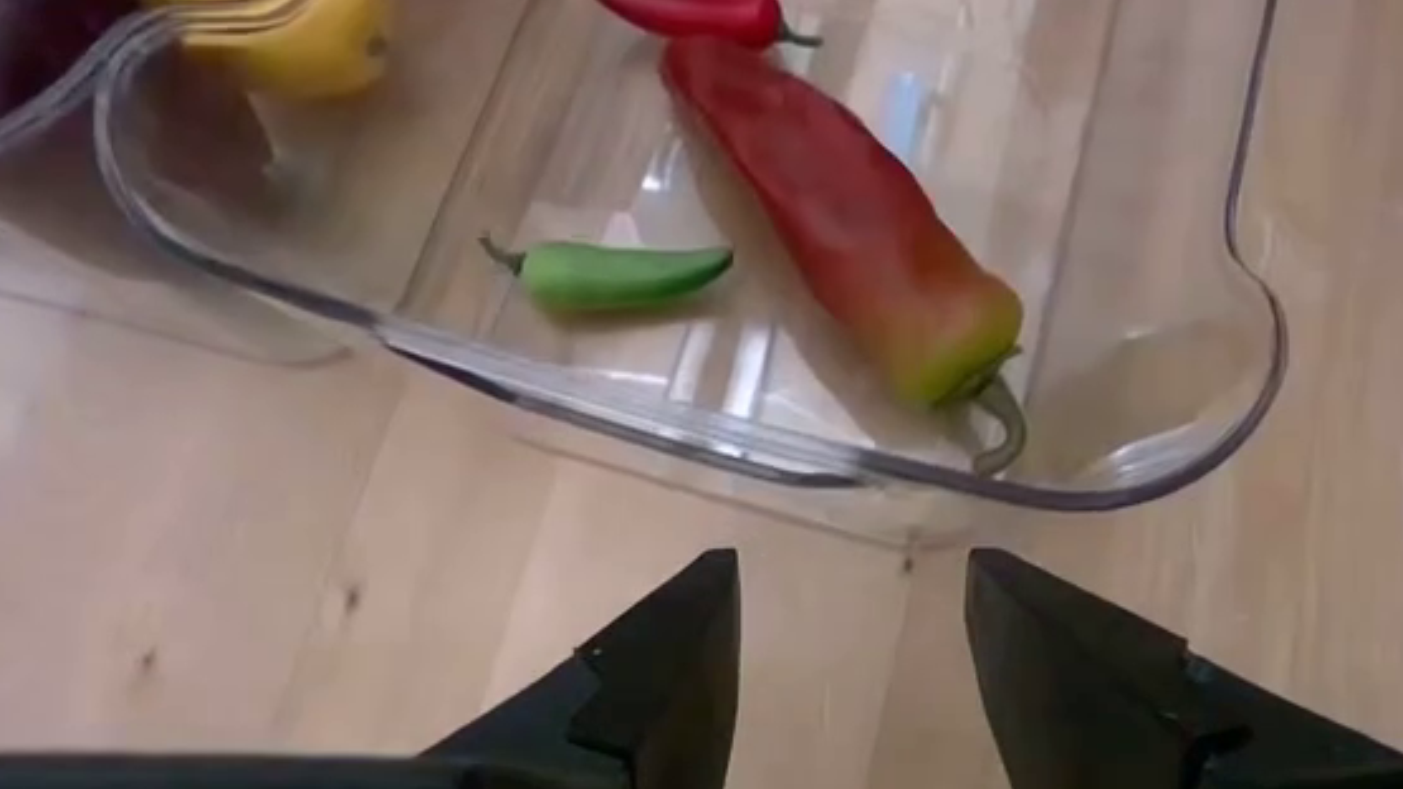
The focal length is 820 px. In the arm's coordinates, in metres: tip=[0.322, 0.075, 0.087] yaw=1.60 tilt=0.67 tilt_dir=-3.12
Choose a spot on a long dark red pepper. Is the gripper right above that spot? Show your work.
Long dark red pepper: at (929, 312)
Spot straight below the gripper: (821, 660)
Error right in the picture ~ 0.023 m
Error up in the picture ~ 0.072 m
Picture right, in the arm's axes = (cos(yaw), sin(yaw)) = (cos(1.60), sin(1.60)) = (-0.029, 1.000)
Picture up, in the arm's axes = (-sin(yaw), cos(yaw)) = (-1.000, -0.029)
Move = error right * picture right + error up * picture up = 0.023 * (-0.029, 1.000) + 0.072 * (-1.000, -0.029) = (-0.073, 0.021) m
Target = tip + move = (0.322, 0.075) + (-0.073, 0.021) = (0.249, 0.096) m
Length of the move = sqrt((-0.073)**2 + 0.021**2) = 0.076 m
Lined up (within 0.02 m)? 0.076 >= 0.02, so no
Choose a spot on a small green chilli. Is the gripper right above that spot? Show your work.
Small green chilli: at (580, 276)
Spot straight below the gripper: (821, 660)
Error right in the picture ~ -0.061 m
Error up in the picture ~ 0.093 m
Picture right, in the arm's axes = (cos(yaw), sin(yaw)) = (cos(1.60), sin(1.60)) = (-0.029, 1.000)
Picture up, in the arm's axes = (-sin(yaw), cos(yaw)) = (-1.000, -0.029)
Move = error right * picture right + error up * picture up = -0.061 * (-0.029, 1.000) + 0.093 * (-1.000, -0.029) = (-0.091, -0.064) m
Target = tip + move = (0.322, 0.075) + (-0.091, -0.064) = (0.231, 0.011) m
Length of the move = sqrt((-0.091)**2 + (-0.064)**2) = 0.111 m
Lined up (within 0.02 m)? 0.111 >= 0.02, so no
